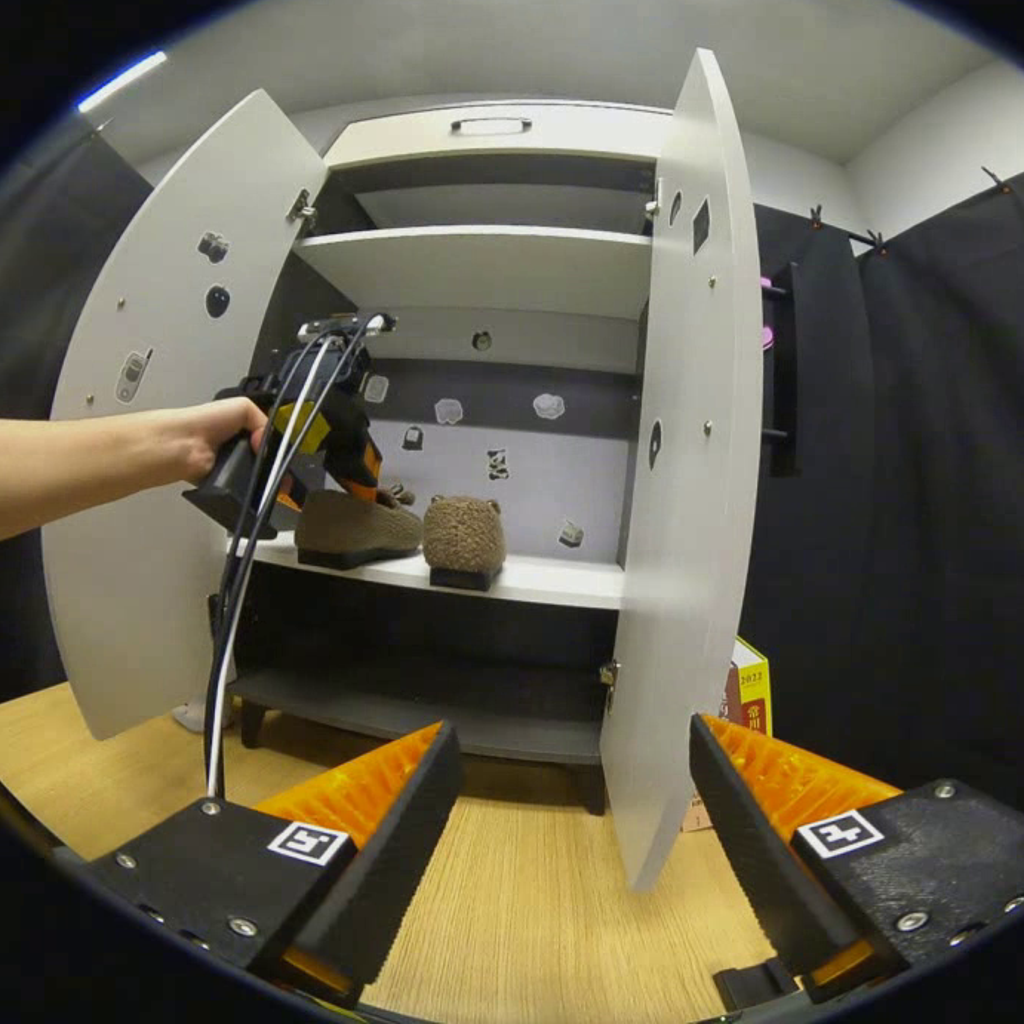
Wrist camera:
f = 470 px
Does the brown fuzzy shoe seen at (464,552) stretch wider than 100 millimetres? no
